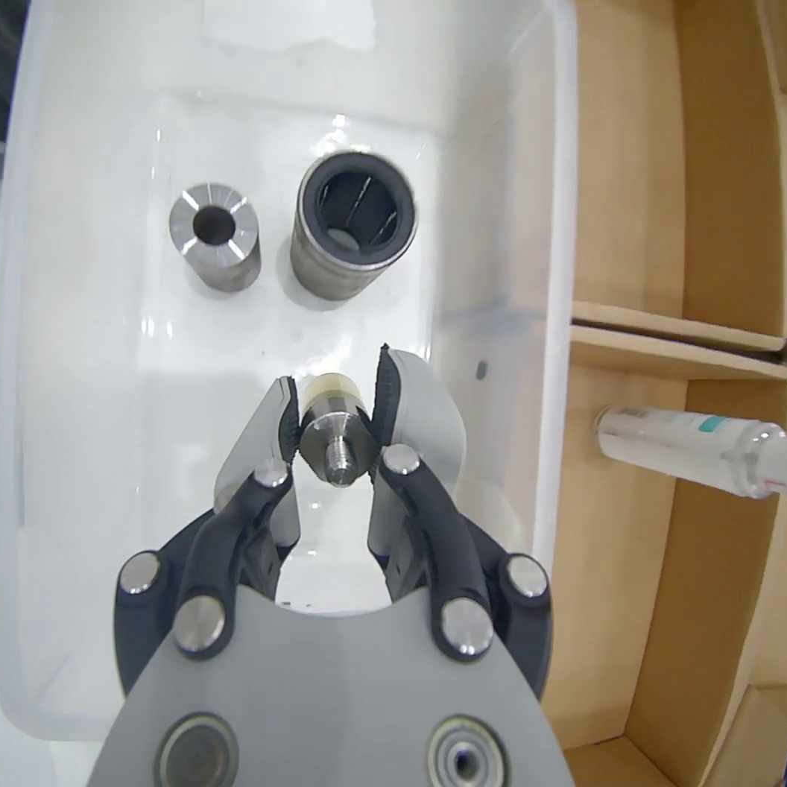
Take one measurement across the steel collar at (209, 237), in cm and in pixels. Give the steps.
True span ≈ 3.7 cm
Endpoints: (173, 240), (259, 235)
Span in the image = √((259 - 173)² + (240 - 235)²) = 86 px
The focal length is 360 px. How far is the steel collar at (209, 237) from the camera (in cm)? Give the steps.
Distance = focal length × true span / span in the image = 360 × 3.7 / 86 = 15.5 cm
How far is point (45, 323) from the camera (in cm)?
11.5
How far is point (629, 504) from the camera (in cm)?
26.7
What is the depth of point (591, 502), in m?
0.259
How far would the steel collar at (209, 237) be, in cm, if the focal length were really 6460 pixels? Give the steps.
Distance = focal length × true span / span in the image = 6460 × 3.7 / 86 = 277.9 cm
